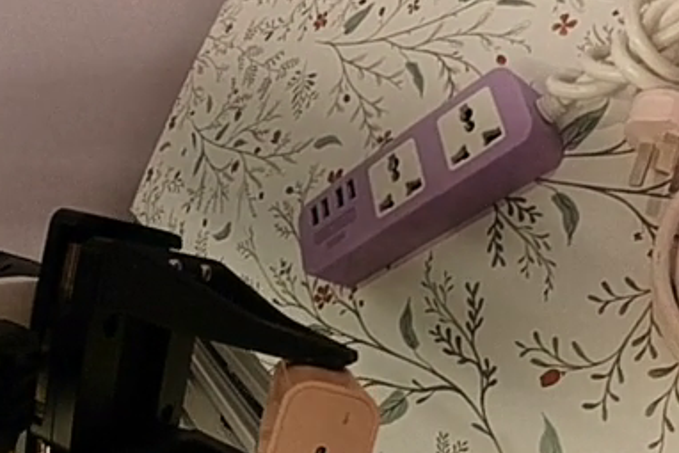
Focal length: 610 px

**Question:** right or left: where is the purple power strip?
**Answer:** right

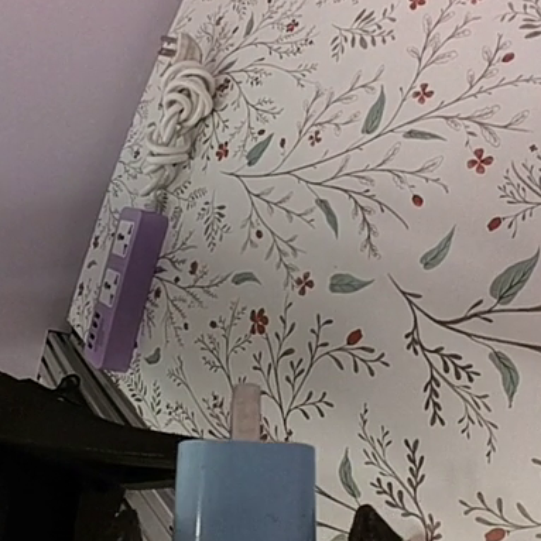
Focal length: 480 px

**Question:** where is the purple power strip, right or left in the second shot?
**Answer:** left

